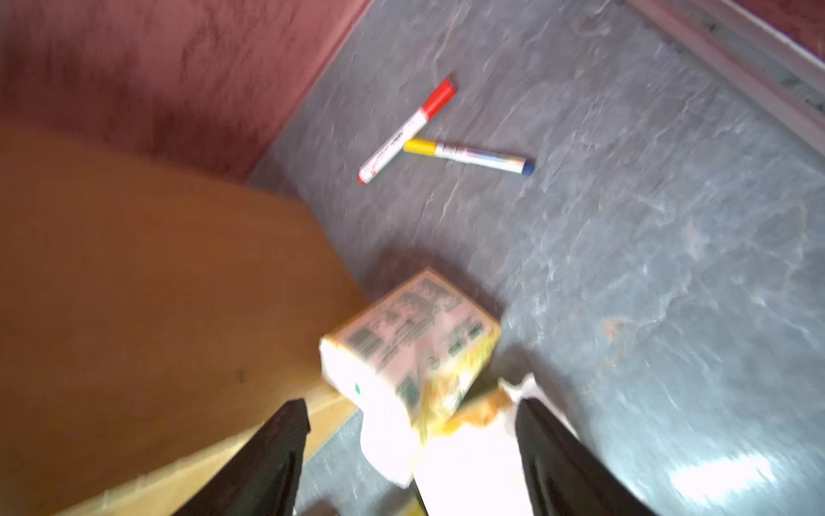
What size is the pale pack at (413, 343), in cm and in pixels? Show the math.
Actual span ≈ 12.0 cm
Edge pixels: (361, 408), (458, 290)
Apparent span = √((458 − 361)² + (408 − 290)²) = 153 px
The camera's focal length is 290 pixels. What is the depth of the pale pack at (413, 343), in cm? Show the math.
Depth = focal length × actual span / apparent span = 290 × 12.0 / 153 = 22.7 cm
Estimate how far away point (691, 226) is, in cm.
20.0
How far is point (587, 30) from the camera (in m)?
0.24
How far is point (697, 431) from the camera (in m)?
0.19
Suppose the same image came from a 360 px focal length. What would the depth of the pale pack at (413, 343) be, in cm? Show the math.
Depth = focal length × actual span / apparent span = 360 × 12.0 / 153 = 28.2 cm
